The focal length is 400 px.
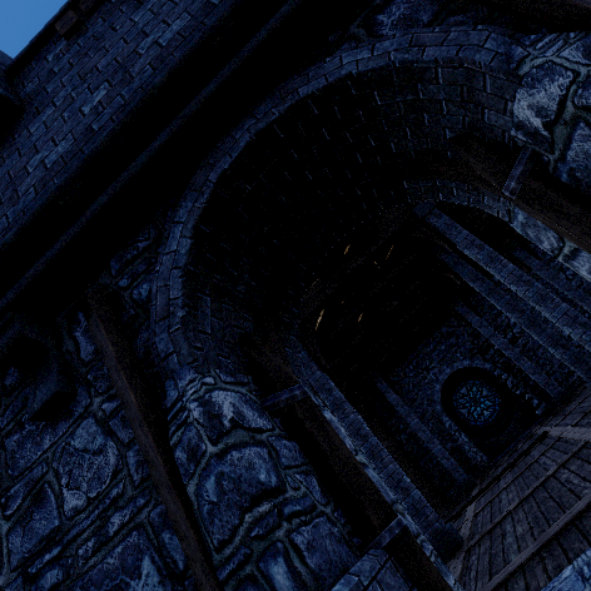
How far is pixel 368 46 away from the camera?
290 centimetres

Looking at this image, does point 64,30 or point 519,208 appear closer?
point 519,208

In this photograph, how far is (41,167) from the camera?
11.8ft

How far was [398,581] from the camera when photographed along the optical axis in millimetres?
2528

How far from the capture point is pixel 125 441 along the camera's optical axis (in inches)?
116

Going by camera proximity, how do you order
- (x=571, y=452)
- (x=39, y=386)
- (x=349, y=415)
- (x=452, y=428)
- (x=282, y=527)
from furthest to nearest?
(x=452, y=428)
(x=349, y=415)
(x=571, y=452)
(x=39, y=386)
(x=282, y=527)

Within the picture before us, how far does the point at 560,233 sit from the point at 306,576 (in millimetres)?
3287

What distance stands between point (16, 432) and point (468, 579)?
5.61m

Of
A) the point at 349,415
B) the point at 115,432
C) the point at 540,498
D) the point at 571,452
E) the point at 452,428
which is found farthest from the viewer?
the point at 452,428

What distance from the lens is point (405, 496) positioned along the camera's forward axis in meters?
8.11

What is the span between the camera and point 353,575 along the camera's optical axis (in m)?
2.24

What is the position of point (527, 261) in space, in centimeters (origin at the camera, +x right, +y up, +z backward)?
(948, 146, -1611)

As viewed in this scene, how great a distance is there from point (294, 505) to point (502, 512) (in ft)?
21.9

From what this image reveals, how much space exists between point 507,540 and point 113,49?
295 inches

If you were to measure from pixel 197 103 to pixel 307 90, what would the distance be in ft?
2.87

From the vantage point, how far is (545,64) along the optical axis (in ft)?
7.28

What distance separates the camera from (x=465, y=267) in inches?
438

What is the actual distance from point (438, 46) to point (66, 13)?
412 centimetres

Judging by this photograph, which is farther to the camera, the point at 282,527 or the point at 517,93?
the point at 517,93

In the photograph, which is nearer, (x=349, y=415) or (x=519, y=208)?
(x=519, y=208)

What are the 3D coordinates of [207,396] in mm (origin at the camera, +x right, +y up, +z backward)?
(-566, -636, -2655)

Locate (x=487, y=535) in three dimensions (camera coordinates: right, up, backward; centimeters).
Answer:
(314, -386, -683)

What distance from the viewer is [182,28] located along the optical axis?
3333mm
